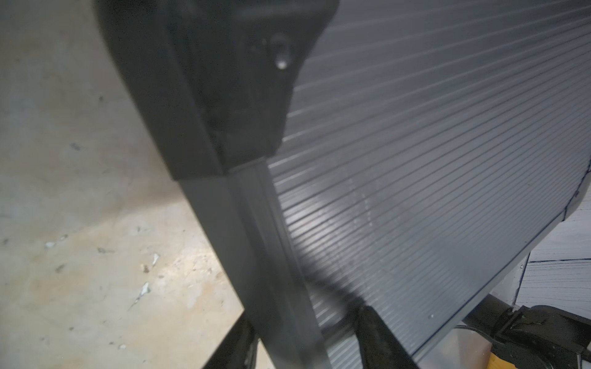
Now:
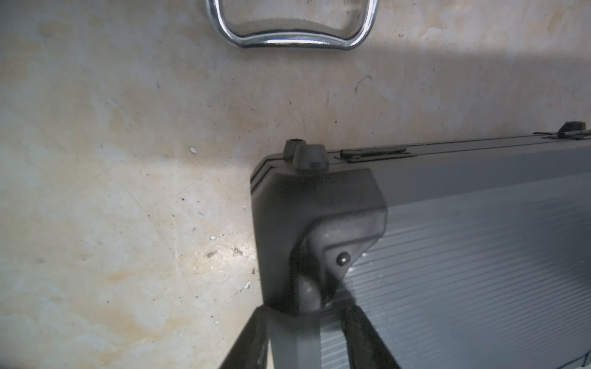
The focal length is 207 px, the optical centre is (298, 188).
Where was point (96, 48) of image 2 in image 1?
out of view
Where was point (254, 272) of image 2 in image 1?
[147, 270]
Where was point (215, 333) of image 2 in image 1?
[128, 359]
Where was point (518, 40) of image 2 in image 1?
out of view
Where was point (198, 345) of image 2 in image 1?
out of view
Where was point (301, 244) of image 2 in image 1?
moved
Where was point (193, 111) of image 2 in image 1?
out of view
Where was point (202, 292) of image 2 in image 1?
[77, 320]
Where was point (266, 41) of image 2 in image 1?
out of view
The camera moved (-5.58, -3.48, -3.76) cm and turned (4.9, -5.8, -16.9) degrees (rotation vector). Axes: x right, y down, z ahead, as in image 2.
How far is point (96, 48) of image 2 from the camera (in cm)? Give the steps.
Same point in image 1: out of view, so can't triangulate
Estimated depth ≈ 10.8 cm
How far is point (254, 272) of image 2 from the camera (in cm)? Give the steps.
Same point in image 1: (147, 270)
Lens distortion: small
Corrected for the turn = (147, 270) rotated by (-4.9, 5.8, 16.9) degrees = (155, 241)
Shift in x = 155 - 254 = -99 px
Pixels from centre = 155 - 298 = -143 px
Depth = (focal length × move right - pixels from centre × move ahead) / shift = (207 × (-5.58) - (-143) × (-3.76)) / (-99) = (-1155.06 - 537.68) / (-99) = -1692.74 / (-99) = 17.1 cm
